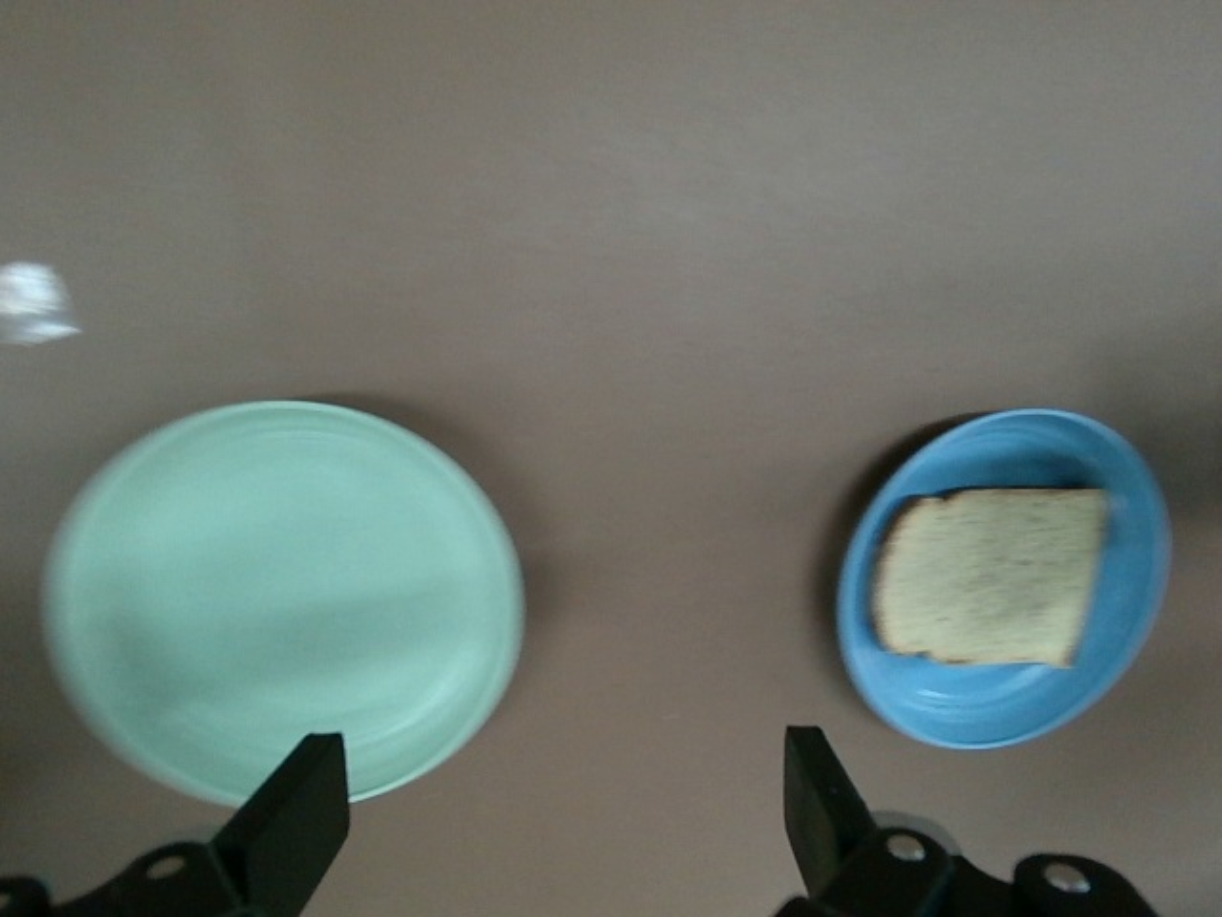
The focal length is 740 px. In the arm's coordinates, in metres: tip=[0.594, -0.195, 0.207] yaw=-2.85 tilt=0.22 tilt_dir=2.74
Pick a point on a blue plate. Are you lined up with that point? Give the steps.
Blue plate: pixel (1138, 554)
Going straight down, the gripper lands at: (523, 497)
Gap right in the image ≈ 0.347 m
Gap up in the image ≈ -0.051 m
Image right, in the arm's axes = (cos(yaw), sin(yaw)) = (cos(-2.85), sin(-2.85)) = (-0.958, -0.287)
Image up, in the arm's axes = (-sin(yaw), cos(yaw)) = (0.287, -0.958)
Move = gap right × image right + gap up × image up = 0.347 × (-0.958, -0.287) + (-0.051) × (0.287, -0.958) = (-0.347, -0.051) m
New position = tip + move = (0.594, -0.195) + (-0.347, -0.051) = (0.247, -0.246) m
Length of the move = √((-0.347)² + (-0.051)²) = 0.351 m
Lined up (within 0.02 m)? 0.351 ≥ 0.02, so no
